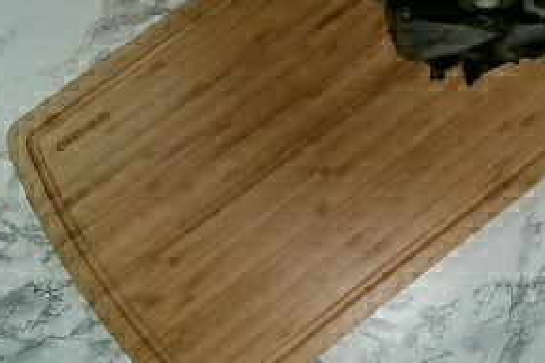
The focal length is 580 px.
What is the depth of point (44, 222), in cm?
46.0
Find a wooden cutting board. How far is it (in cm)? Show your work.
Location: (294, 182)
Endpoints: (187, 4), (408, 283)
Apparent size = √((408 − 187)² + (283 − 4)²) = 356 px
Actual size ≈ 29.2 cm
Distance from the camera = focal length × actual size ÷ apparent size = 580 × 29.2 ÷ 356 = 47.6 cm
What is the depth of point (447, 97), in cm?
47.4
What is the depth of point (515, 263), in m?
0.471
